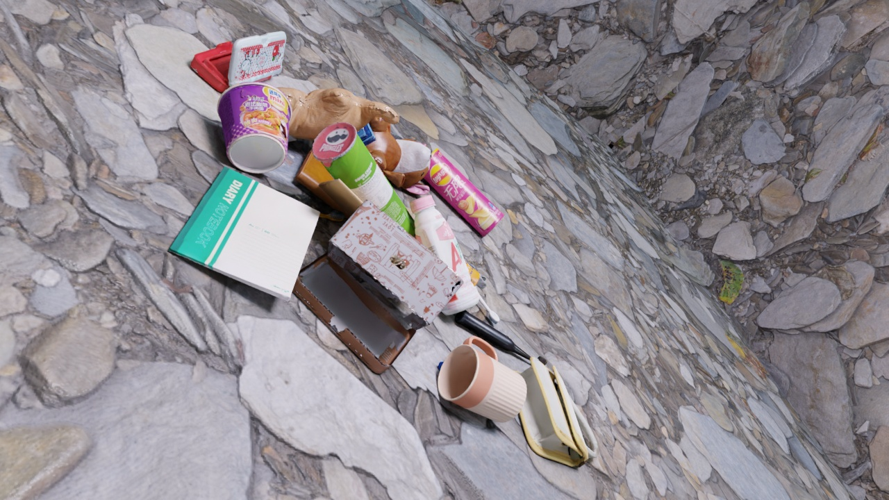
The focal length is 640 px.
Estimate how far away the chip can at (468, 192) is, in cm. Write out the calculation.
Opposite edges: (429, 161), (494, 227)
Real span parallel to the image plane ≈ 20.3 cm
Apparent span = sqrt((494 - 429)^2 + (227 - 161)^2) = 93 px
Distance from the camera = focal length * real span / apparent span = 640 * 20.3 / 93 = 139.7 cm
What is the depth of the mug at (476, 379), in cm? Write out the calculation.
Opposite edges: (439, 366), (525, 401)
Real span parallel to the image plane ≈ 13.7 cm
Apparent span = sqrt((525 - 439)^2 + (401 - 366)^2) = 93 px
Distance from the camera = focal length * real span / apparent span = 640 * 13.7 / 93 = 94.3 cm
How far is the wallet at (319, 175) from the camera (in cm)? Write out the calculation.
Opposite edges: (301, 164), (343, 219)
Real span parallel to the image plane ≈ 11.8 cm
Apparent span = sqrt((343 - 301)^2 + (219 - 164)^2) = 69 px
Distance from the camera = focal length * real span / apparent span = 640 * 11.8 / 69 = 109.4 cm
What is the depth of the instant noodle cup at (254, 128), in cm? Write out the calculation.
Opposite edges: (255, 82), (255, 174)
Real span parallel to the image plane ≈ 13.6 cm
Apparent span = 174 - 82 = 92 px
Distance from the camera = focal length * real span / apparent span = 640 * 13.6 / 92 = 94.6 cm
